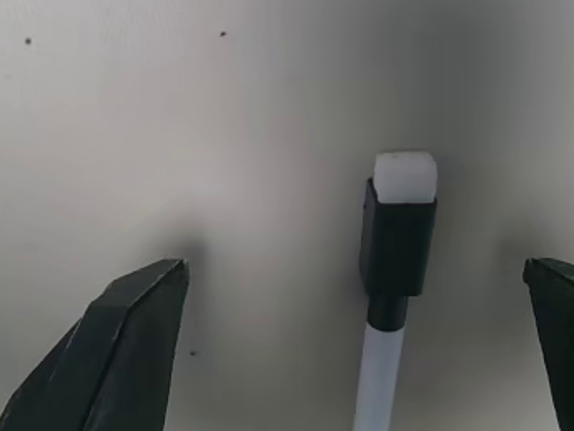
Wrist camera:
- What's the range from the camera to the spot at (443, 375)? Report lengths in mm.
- 159 mm or so.
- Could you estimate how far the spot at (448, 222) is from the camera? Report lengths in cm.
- 13.6 cm or so.
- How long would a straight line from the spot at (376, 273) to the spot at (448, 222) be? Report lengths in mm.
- That's roughly 19 mm.
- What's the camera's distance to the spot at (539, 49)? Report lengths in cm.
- I'd estimate 11.7 cm.
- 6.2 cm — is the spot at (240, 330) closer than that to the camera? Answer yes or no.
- no
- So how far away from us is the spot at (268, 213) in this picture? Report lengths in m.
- I'd say 0.132 m.
